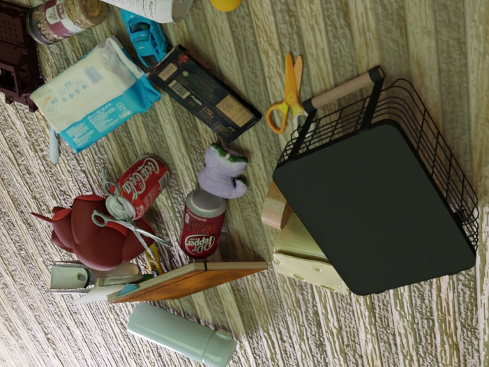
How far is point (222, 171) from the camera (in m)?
0.922
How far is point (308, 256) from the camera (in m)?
0.890
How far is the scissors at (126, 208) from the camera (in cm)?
93.9
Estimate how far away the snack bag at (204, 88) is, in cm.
87.0
